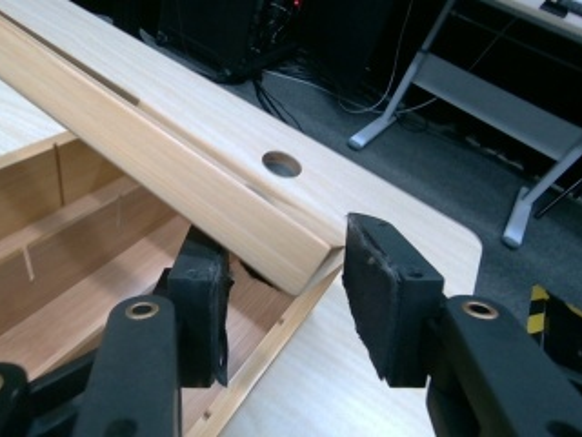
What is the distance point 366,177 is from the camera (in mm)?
518

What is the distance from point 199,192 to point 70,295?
237 mm

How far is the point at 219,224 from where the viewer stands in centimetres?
8.8

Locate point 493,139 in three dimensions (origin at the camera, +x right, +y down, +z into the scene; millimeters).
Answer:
(1063, -419, 2188)

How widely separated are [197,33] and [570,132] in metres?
1.637

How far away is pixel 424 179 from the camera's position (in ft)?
6.028

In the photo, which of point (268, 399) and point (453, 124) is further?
point (453, 124)

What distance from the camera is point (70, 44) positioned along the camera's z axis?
0.520 m

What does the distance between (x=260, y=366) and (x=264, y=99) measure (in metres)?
1.769

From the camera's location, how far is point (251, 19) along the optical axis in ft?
5.519

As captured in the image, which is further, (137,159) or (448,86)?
(448,86)

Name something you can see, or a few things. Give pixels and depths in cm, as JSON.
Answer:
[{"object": "open box", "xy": [6, 274], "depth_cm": 21.1}, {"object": "lid", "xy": [144, 148], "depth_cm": 9.2}]

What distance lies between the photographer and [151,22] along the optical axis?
1669mm

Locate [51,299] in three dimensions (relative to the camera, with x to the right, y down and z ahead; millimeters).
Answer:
(-169, 57, 264)

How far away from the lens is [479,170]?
2.057 meters

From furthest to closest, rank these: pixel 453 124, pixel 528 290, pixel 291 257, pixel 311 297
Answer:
pixel 453 124 → pixel 528 290 → pixel 311 297 → pixel 291 257

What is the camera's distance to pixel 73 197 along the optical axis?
323mm

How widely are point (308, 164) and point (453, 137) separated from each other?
1956mm
